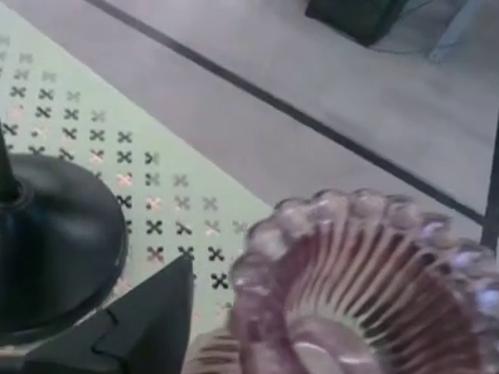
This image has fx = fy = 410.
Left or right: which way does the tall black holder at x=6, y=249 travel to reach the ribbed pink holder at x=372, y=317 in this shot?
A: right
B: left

A

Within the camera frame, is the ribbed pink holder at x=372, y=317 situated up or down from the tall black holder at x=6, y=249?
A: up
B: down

B

